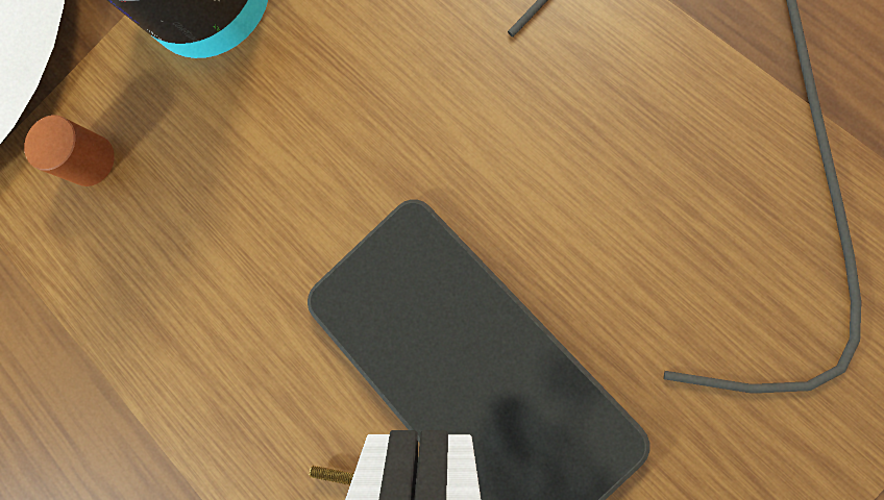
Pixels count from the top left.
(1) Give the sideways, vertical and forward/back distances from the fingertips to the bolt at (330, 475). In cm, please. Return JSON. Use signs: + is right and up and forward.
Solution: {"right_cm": -4.2, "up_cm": -7.9, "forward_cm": 9.5}
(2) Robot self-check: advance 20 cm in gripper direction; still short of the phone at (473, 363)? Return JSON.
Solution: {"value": false}
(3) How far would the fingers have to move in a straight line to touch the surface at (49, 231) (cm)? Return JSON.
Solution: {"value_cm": 25.7}
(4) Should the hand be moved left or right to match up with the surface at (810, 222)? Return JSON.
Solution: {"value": "right"}
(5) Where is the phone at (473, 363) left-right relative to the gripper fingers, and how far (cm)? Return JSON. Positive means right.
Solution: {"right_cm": 1.5}
